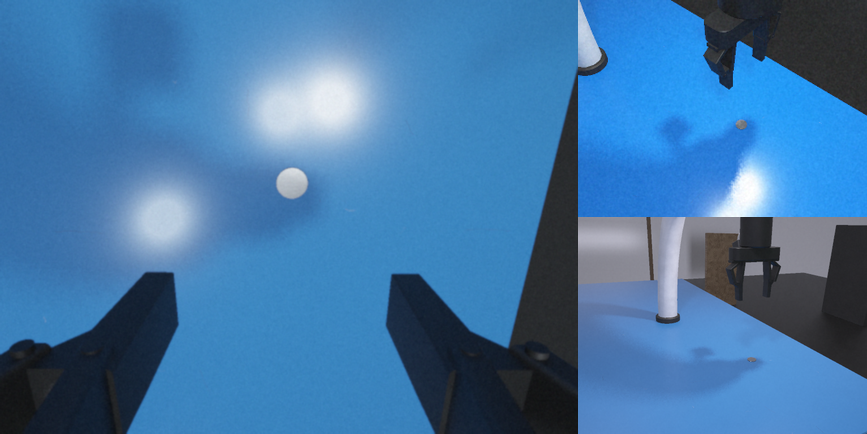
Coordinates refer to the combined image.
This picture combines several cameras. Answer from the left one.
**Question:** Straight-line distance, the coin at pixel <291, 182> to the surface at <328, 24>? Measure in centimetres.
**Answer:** It's about 11.5 cm.

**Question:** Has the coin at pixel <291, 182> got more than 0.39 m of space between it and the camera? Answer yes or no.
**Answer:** no

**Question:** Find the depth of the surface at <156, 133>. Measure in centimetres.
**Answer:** It's roughly 27.3 cm from the lens.

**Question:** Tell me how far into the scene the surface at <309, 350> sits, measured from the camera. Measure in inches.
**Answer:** 13.5 in.

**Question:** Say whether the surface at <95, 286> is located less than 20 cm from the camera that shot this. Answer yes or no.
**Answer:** no

